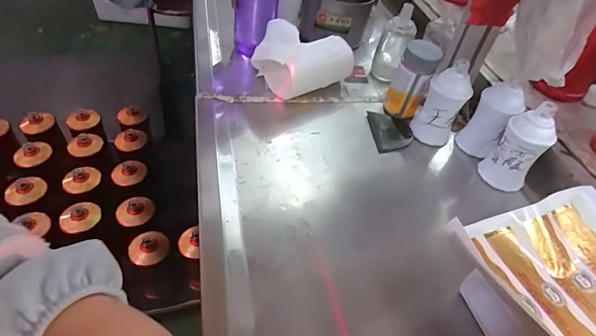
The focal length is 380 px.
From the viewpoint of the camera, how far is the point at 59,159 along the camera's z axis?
1.00 m

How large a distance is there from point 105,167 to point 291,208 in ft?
2.43

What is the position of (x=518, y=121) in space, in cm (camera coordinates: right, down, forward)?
(27.0, -5.7, 46.7)

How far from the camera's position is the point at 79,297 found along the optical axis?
8.89 inches

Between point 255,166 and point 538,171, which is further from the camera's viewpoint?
point 538,171

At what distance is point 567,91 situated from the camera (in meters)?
0.62

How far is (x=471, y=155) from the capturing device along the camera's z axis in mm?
538

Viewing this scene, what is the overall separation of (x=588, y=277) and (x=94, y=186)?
1.01 m

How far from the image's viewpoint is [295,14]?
700mm

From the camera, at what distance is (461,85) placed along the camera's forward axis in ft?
1.64

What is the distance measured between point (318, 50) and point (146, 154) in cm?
65.0

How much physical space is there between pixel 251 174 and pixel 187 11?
3.367ft

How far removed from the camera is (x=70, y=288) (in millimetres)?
226

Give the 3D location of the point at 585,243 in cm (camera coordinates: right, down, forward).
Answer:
(29.1, 7.6, 38.6)

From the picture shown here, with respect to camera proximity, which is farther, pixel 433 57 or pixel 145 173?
pixel 145 173

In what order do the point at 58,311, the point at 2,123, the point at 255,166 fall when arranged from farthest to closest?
the point at 2,123 > the point at 255,166 > the point at 58,311

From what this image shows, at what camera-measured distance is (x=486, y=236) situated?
360 millimetres

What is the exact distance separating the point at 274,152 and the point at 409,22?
30.8 cm

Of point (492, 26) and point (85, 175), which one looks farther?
point (85, 175)

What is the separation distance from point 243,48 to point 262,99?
13.3cm

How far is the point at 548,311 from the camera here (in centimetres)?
32.0

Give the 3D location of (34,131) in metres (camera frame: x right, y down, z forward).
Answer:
(-0.726, -0.102, 1.052)

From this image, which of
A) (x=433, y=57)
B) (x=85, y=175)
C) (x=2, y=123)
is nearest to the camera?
(x=433, y=57)
